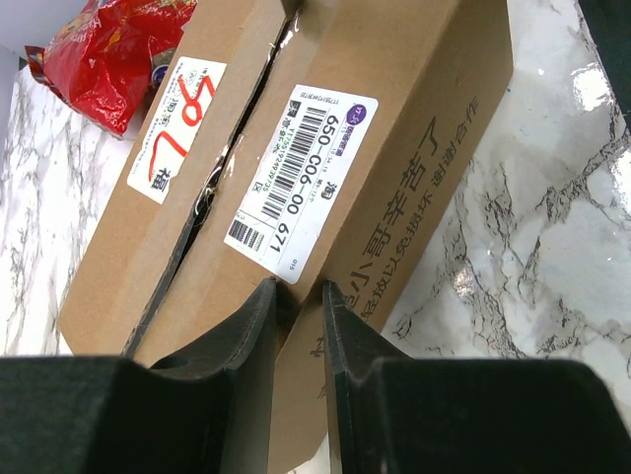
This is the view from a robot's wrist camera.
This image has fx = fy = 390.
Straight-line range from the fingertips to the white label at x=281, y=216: 30 mm.
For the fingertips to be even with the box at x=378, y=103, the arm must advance 47 mm.
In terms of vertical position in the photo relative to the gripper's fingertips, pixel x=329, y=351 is further down.
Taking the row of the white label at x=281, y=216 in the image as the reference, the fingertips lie below it.
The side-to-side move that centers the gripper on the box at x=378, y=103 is 28 mm right.
